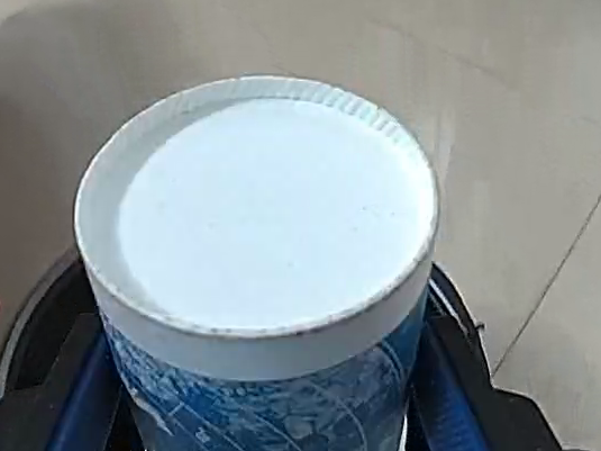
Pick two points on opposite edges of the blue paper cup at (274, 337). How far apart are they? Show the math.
Physical size ≈ 4.6 cm
Edges: (103, 316), (414, 355)
Size in pixels = sqrt((414 - 103)^2 + (355 - 316)^2) = 313 px
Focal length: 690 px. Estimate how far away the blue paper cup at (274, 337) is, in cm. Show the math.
Depth = focal length * physical size / size in pixels = 690 * 4.6 / 313 = 10.1 cm
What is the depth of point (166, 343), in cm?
8.7
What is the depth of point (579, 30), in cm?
82.0
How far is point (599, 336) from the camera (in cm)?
55.3
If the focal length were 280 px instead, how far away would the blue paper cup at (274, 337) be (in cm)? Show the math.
Depth = focal length * physical size / size in pixels = 280 * 4.6 / 313 = 4.1 cm
